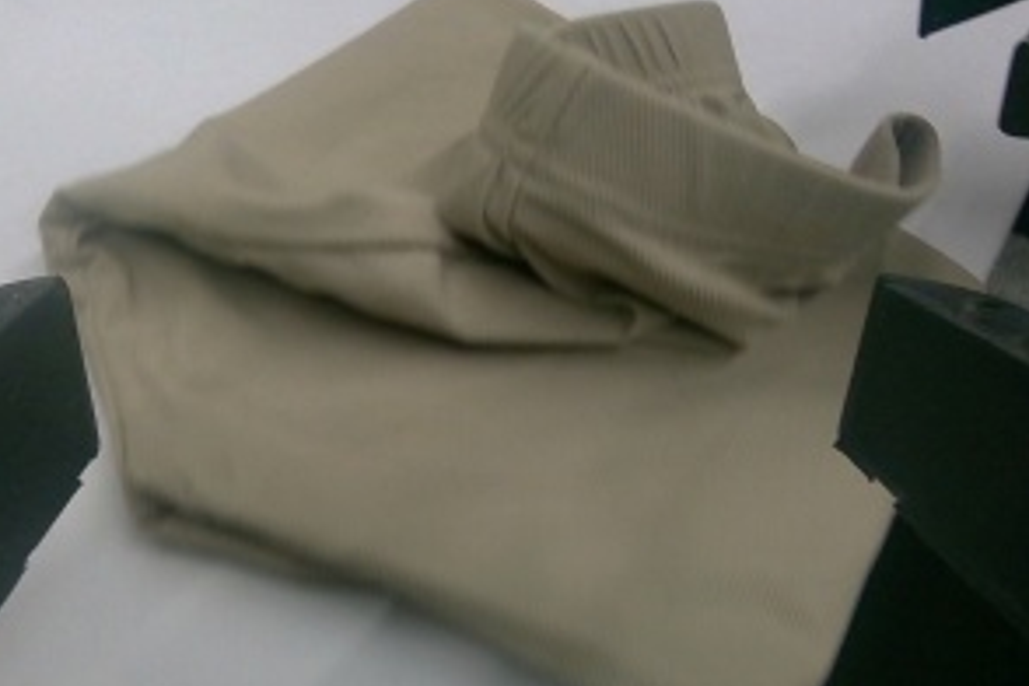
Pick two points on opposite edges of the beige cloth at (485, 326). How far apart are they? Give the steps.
Physical size ≈ 13.5 cm
Opposite edges: (375, 583), (620, 14)
Size in the image = √((620 − 375)² + (583 − 14)²) = 620 px
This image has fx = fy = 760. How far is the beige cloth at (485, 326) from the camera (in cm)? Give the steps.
Distance from the camera = focal length × physical size ÷ size in the image = 760 × 13.5 ÷ 620 = 16.5 cm
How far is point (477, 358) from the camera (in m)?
0.178
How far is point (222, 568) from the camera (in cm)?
14.5
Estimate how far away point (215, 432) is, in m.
0.159
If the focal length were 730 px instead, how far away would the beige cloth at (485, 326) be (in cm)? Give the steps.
Distance from the camera = focal length × physical size ÷ size in the image = 730 × 13.5 ÷ 620 = 15.9 cm
